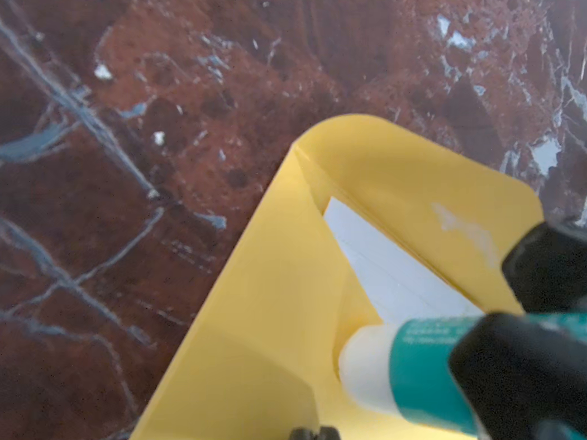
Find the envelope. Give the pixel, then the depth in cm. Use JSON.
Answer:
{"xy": [244, 319], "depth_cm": 9.0}

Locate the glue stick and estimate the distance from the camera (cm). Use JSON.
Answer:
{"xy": [423, 366], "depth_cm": 7.7}

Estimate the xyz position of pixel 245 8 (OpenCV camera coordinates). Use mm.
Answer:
(-11, -48, 95)

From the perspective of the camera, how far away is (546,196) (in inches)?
6.02

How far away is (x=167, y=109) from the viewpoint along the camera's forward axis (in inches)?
3.40

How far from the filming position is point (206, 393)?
0.280 feet

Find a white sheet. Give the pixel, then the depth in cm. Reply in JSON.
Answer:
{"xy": [383, 262], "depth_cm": 11.1}

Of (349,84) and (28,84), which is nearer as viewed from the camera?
(28,84)

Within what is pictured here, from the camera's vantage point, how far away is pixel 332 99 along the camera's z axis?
10.6 centimetres

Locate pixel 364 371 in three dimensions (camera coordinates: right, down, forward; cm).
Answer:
(1.8, 3.5, 9.1)

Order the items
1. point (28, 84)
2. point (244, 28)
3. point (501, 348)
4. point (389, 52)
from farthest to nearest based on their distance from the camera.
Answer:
point (389, 52) > point (244, 28) > point (28, 84) > point (501, 348)

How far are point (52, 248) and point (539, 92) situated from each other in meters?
0.176

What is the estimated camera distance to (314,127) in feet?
0.337

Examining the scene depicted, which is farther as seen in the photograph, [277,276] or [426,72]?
[426,72]

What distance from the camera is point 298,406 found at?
0.095 m

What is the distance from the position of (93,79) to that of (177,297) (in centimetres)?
4.6

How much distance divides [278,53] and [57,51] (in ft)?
0.159

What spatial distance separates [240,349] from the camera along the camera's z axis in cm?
8.9

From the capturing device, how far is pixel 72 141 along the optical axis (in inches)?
3.06

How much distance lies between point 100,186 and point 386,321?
0.269 feet
